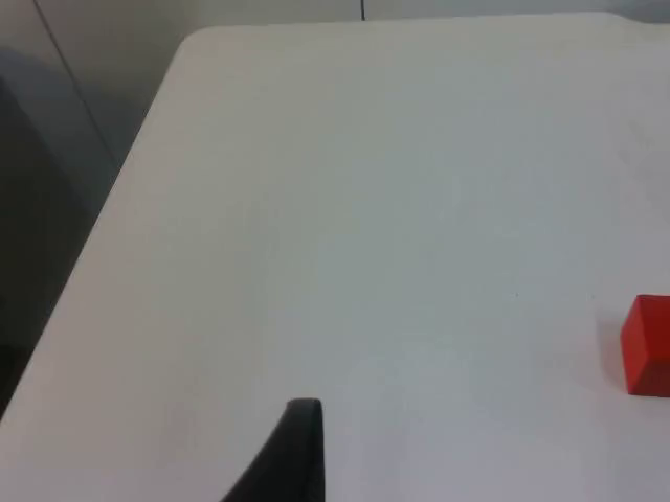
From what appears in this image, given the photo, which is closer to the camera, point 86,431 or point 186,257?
point 86,431

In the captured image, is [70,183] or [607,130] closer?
[607,130]

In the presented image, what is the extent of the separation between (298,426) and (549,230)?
43.5 centimetres

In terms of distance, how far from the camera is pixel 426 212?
1.805 feet

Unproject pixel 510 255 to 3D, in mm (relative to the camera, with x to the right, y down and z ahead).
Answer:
(136, -6, 511)

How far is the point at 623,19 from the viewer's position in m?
0.718

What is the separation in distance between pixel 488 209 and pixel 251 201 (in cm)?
20.8

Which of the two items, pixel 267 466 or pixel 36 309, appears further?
pixel 36 309

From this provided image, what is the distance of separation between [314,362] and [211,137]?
0.955 ft

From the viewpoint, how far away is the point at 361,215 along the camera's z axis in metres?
0.555

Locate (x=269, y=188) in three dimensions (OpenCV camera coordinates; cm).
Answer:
(-6.4, -6.8, 58.7)

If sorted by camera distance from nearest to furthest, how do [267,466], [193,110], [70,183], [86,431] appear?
[267,466], [86,431], [193,110], [70,183]

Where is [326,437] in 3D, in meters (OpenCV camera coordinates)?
(-0.009, 0.115, 0.424)

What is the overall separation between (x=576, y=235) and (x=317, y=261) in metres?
0.209

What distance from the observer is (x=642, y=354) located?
1.323 ft

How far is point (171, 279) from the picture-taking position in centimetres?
52.6

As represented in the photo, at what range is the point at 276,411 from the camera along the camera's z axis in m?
0.439

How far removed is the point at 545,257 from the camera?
19.97 inches

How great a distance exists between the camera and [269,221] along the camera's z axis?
560mm

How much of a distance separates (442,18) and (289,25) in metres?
0.181

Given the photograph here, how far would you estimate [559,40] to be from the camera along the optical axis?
0.702 metres

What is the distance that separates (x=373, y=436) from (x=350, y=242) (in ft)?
0.574

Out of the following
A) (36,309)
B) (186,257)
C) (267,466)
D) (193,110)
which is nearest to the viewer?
(267,466)
